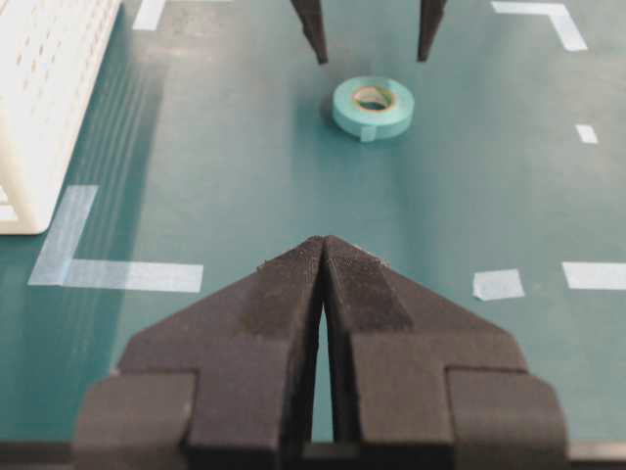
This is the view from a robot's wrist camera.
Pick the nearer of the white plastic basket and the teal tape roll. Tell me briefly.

The white plastic basket, I think.

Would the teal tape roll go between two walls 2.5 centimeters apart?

No.

